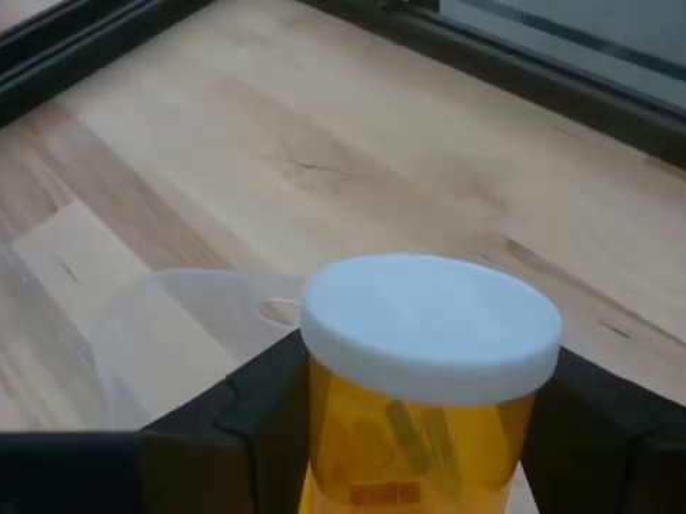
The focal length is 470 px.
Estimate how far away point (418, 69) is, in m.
0.308
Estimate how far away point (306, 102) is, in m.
0.300
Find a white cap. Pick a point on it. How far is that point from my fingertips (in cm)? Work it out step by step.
Where the fingertips would meet: at (410, 338), depth ≈ 10.9 cm
White cap: at (425, 326), depth ≈ 7.7 cm
Ahead = object depth − fingertip depth = 7.7 − 10.9 = -3.2 cm
Right of the fingertips ≈ -0.1 cm
Down from the fingertips ≈ -0.7 cm
Straight-line distance = √(ahead² + right² + down²) = √((-3.2)² + (-0.1)² + (-0.7)²) = 3.3 cm
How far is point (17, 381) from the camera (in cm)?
21.3
